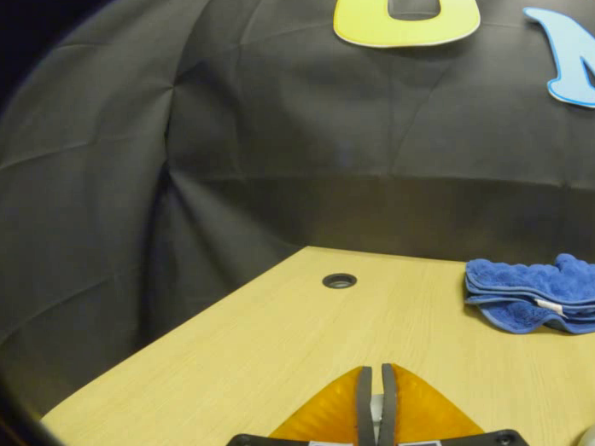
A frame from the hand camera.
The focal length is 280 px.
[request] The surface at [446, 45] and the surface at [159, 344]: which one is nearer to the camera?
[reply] the surface at [159, 344]
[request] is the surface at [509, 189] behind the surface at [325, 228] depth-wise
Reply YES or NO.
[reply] NO
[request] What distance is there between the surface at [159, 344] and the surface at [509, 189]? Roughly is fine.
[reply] 25in
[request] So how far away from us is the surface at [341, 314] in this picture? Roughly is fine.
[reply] 14in
